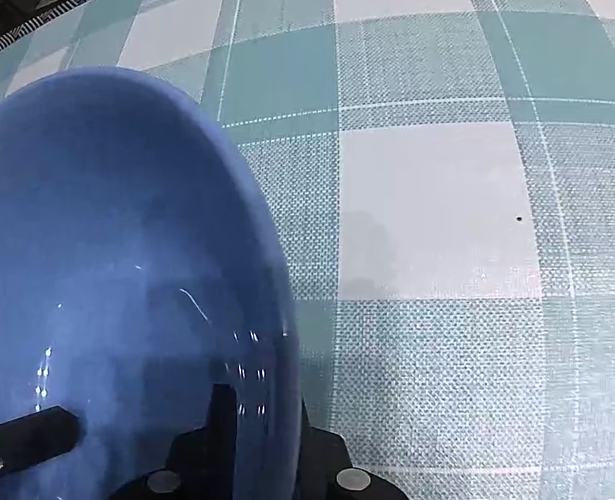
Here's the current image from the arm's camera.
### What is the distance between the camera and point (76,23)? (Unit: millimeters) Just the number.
304

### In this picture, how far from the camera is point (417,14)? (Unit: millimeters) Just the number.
198

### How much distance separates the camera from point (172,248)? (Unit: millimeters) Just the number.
135

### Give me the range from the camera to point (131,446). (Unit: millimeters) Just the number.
136

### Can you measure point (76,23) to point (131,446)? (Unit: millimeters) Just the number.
350

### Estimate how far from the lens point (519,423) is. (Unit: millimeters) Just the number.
124

